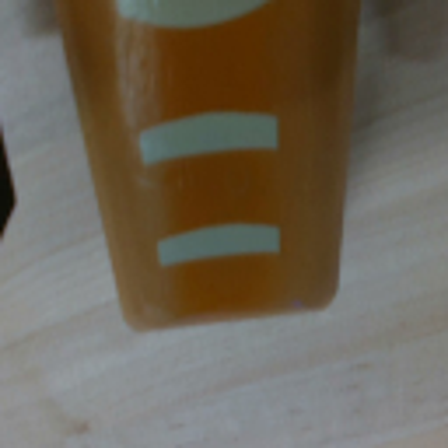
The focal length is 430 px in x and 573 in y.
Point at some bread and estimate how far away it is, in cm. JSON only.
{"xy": [229, 159], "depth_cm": 6.8}
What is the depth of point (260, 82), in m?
0.063
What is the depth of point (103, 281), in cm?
11.3
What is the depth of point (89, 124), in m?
0.082
